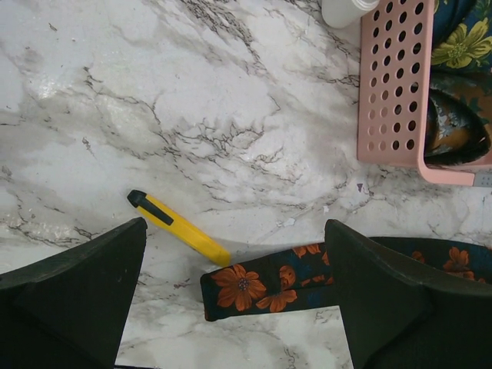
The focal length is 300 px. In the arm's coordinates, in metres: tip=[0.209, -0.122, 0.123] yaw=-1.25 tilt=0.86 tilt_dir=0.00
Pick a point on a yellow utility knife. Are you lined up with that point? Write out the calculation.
Yellow utility knife: pixel (156, 211)
Spot straight below the gripper: (194, 201)
Gap right in the image ≈ -0.032 m
Gap up in the image ≈ -0.005 m
Image right, in the arm's axes = (cos(yaw), sin(yaw)) = (cos(-1.25), sin(-1.25)) = (0.315, -0.949)
Image up, in the arm's axes = (-sin(yaw), cos(yaw)) = (0.949, 0.315)
Move = gap right × image right + gap up × image up = -0.032 × (0.315, -0.949) + (-0.005) × (0.949, 0.315) = (-0.015, 0.029) m
New position = tip + move = (0.209, -0.122) + (-0.015, 0.029) = (0.194, -0.093) m
Distance to move = √((-0.015)² + 0.029²) = 0.033 m
Lined up (within 0.02 m)? 0.033 ≥ 0.02, so no
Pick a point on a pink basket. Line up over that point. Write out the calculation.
Pink basket: pixel (397, 30)
Spot straight below the gripper: (194, 201)
Gap right in the image ≈ 0.161 m
Gap up in the image ≈ 0.143 m
Image right, in the arm's axes = (cos(yaw), sin(yaw)) = (cos(-1.25), sin(-1.25)) = (0.315, -0.949)
Image up, in the arm's axes = (-sin(yaw), cos(yaw)) = (0.949, 0.315)
Move = gap right × image right + gap up × image up = 0.161 × (0.315, -0.949) + 0.143 × (0.949, 0.315) = (0.186, -0.108) m
New position = tip + move = (0.209, -0.122) + (0.186, -0.108) = (0.395, -0.230) m
Distance to move = √(0.186² + (-0.108)²) = 0.215 m
Lined up before moving (within 0.02 m)? 0.215 ≥ 0.02, so no
